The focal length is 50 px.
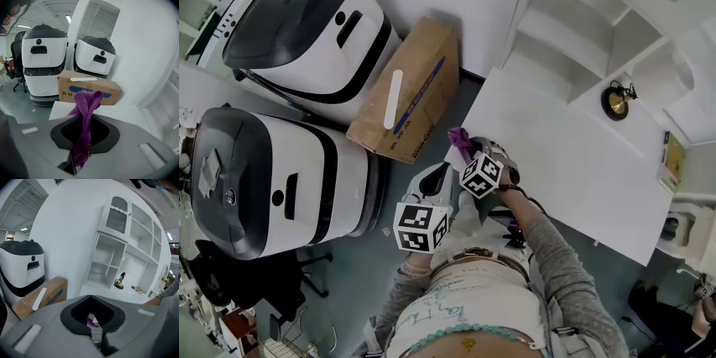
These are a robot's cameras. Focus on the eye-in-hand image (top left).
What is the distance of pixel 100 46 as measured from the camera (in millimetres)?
456

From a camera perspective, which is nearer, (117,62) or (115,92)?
(115,92)

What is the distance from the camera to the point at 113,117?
143mm

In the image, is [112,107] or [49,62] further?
[49,62]

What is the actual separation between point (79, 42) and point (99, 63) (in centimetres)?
36.0

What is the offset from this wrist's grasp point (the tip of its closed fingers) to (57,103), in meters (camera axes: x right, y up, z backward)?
(-0.072, 0.012, -0.014)

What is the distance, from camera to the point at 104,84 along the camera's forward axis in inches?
18.22

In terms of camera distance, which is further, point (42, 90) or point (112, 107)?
point (42, 90)

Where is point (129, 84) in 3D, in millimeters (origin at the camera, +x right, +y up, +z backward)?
(444, 53, -508)

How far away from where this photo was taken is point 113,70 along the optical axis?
0.803 meters

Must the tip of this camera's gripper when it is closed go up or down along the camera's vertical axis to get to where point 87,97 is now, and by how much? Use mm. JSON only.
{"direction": "up", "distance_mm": 34}

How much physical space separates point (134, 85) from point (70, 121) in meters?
0.623

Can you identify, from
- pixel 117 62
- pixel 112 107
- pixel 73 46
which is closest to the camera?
pixel 112 107

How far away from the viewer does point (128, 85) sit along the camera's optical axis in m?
0.521

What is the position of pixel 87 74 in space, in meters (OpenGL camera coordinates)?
(-0.021, 0.142, -0.491)

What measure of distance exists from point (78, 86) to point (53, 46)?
0.442 meters

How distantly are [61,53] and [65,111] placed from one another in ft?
1.936

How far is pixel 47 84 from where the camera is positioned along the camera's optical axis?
53.0 cm

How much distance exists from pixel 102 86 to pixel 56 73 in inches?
20.10

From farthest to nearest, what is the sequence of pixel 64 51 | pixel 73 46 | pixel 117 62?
1. pixel 73 46
2. pixel 117 62
3. pixel 64 51

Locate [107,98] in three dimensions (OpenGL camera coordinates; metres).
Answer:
(0.182, -0.091, -0.519)

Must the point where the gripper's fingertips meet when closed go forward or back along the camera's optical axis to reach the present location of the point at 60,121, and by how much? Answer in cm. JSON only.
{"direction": "back", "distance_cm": 4.1}

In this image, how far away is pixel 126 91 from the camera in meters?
0.537

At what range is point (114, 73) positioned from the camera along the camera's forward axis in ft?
2.534

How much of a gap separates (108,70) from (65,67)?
1.896 feet

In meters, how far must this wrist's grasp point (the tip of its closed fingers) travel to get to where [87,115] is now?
0.014

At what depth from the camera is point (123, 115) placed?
0.157 metres
